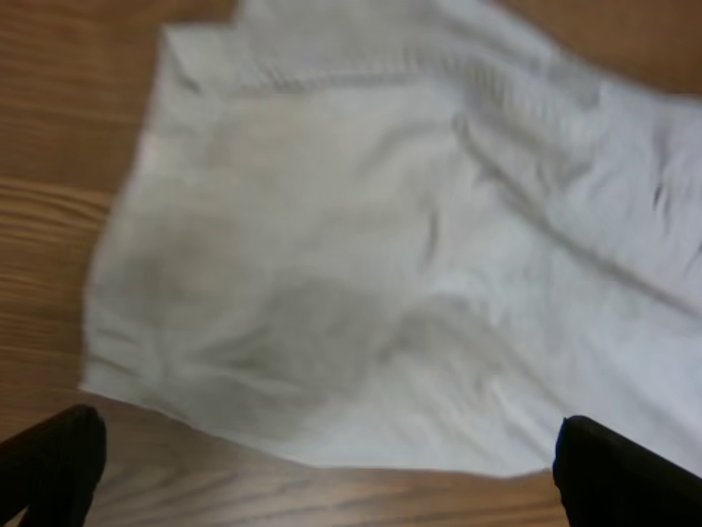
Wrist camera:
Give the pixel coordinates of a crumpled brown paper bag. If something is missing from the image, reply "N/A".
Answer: N/A
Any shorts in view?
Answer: Yes.
